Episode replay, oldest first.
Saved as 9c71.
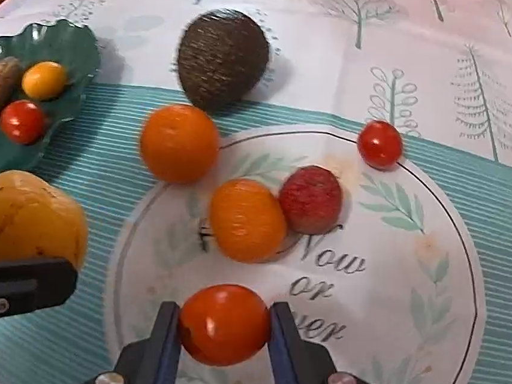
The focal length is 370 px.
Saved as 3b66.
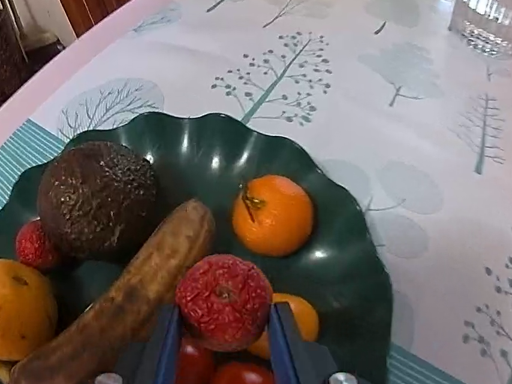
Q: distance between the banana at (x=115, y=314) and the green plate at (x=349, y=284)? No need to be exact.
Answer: 0.11 meters.
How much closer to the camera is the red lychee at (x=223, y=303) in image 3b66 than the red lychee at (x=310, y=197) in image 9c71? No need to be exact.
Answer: 0.06 meters.
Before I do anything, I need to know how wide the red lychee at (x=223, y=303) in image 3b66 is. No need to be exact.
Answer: 0.03 meters.
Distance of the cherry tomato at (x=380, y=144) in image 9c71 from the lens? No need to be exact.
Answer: 0.19 meters.
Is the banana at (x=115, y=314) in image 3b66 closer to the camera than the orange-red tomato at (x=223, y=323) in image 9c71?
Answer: No.
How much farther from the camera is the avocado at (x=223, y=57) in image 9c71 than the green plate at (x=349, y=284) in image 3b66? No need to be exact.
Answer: 0.04 meters.
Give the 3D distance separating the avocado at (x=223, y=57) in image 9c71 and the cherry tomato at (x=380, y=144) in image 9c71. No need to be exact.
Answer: 0.10 meters.
